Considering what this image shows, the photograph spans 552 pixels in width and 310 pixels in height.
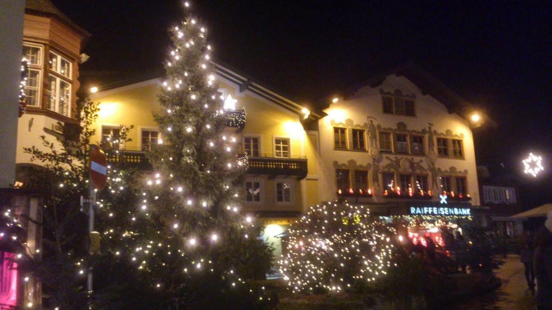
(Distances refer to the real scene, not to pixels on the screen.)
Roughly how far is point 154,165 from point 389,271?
6383mm

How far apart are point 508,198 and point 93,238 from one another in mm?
42053

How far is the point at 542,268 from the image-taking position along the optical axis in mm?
6246

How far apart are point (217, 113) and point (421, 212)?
21.1 m

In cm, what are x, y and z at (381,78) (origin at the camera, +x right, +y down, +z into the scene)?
(657, -482, 3294)

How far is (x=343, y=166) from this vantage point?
30812mm

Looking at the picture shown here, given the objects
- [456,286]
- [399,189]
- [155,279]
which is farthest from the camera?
[399,189]

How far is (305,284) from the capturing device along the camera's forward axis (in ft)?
42.4

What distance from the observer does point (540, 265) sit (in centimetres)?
625

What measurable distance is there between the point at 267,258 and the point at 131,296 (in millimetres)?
4288

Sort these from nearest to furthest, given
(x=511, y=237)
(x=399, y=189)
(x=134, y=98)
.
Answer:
(x=134, y=98)
(x=399, y=189)
(x=511, y=237)

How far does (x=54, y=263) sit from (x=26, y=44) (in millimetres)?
9816

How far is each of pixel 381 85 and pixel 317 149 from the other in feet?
23.2

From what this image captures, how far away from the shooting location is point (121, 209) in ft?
36.1

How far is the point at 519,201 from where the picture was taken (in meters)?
44.4

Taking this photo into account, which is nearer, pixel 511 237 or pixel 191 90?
pixel 191 90

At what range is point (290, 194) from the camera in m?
28.9

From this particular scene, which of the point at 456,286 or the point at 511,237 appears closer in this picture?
the point at 456,286

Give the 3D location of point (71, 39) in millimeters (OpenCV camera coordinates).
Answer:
(-6412, -3636, 16531)

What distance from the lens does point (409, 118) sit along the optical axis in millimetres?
34562

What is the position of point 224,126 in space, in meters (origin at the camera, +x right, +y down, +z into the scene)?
(-1.37, -0.77, 14.10)

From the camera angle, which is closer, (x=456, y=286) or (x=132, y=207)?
(x=132, y=207)

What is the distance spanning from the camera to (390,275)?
40.4 ft
